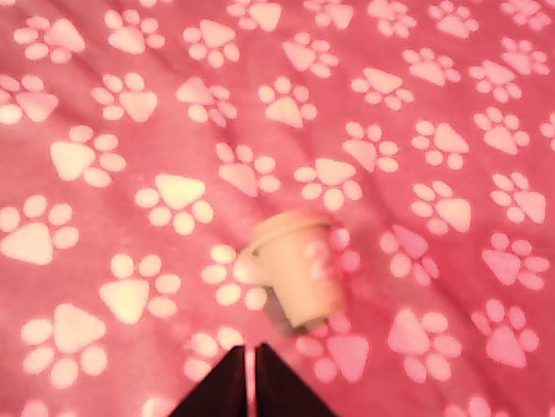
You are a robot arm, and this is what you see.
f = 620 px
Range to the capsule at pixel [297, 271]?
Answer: 260 mm
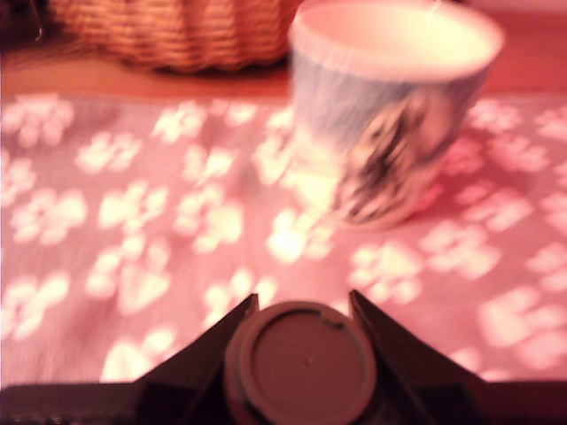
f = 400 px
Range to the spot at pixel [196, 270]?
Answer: 183 mm
